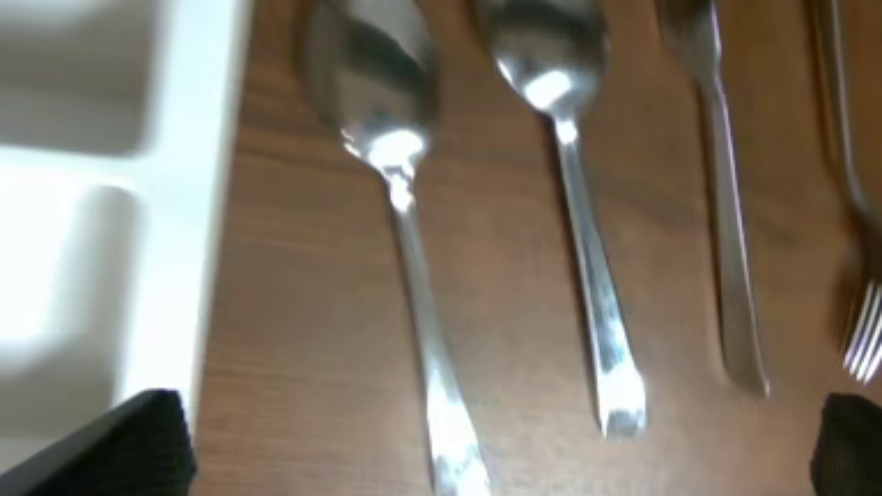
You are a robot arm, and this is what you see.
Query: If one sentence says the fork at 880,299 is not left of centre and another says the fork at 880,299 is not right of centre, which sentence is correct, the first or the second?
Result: The first.
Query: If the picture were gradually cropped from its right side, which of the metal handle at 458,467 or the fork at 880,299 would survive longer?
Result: The metal handle.
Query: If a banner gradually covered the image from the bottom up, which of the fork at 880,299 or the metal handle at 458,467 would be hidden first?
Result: The metal handle.
